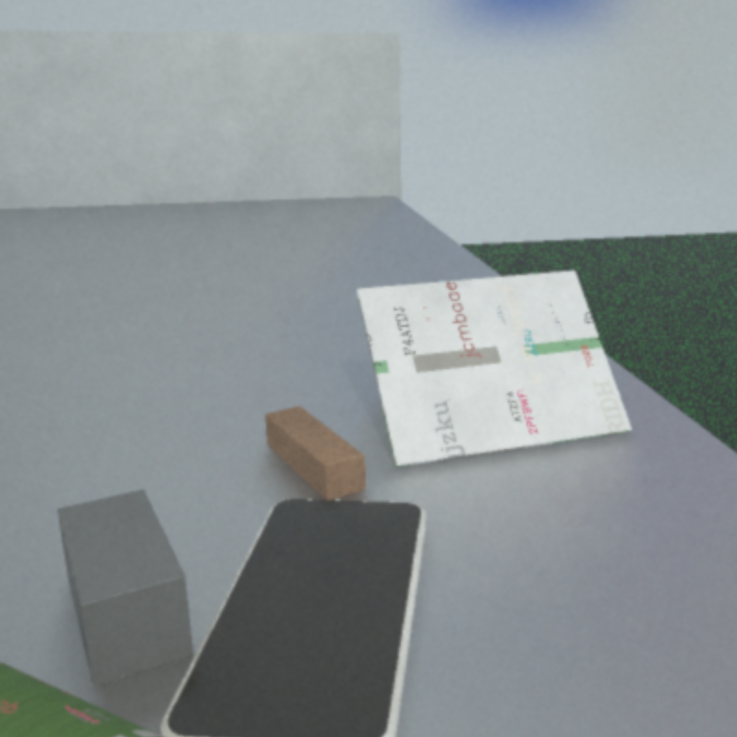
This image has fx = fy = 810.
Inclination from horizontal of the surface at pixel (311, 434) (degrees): 1 degree
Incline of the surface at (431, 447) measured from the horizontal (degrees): 46 degrees
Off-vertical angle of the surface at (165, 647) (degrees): 0 degrees
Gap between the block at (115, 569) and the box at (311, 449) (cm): 8 cm
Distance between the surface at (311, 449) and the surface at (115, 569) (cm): 14 cm
